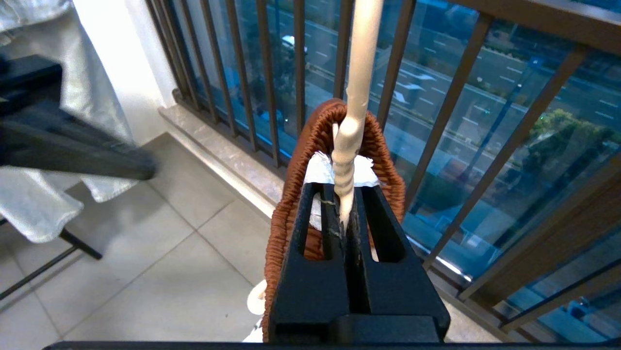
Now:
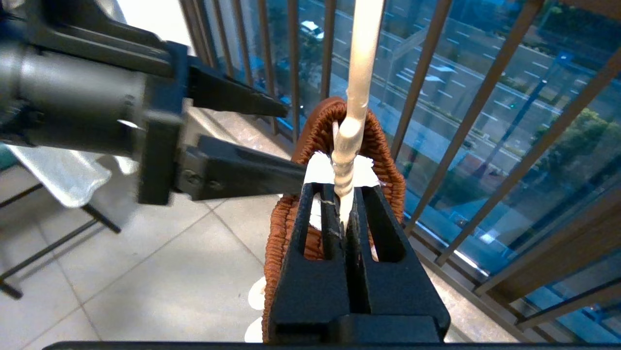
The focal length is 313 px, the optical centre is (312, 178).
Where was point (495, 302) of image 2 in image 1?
[479, 306]
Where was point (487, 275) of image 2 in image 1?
[470, 280]
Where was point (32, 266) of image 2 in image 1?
[7, 300]
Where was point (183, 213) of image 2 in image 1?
[166, 235]
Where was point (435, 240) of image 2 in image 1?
[417, 248]
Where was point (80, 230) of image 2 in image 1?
[59, 258]
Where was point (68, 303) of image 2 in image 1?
[47, 336]
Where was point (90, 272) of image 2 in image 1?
[71, 302]
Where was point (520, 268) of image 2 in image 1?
[499, 271]
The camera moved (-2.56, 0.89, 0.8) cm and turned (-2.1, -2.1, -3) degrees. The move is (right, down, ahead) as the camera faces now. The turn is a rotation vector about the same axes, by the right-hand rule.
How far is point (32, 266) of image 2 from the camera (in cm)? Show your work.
Same point in image 1: (7, 300)
Lens distortion: small
Corrected for the turn = (7, 300) rotated by (2.1, 2.1, 3) degrees = (27, 268)
Shift in x = 27 - 32 = -5 px, too small to triangulate
Depth ≈ 133.2 cm
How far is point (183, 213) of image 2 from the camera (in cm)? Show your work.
Same point in image 1: (166, 235)
Lens distortion: small
Corrected for the turn = (166, 235) rotated by (2.1, 2.1, 3) degrees = (178, 215)
Shift in x = 178 - 183 = -5 px, too small to triangulate
Depth ≈ 148.5 cm
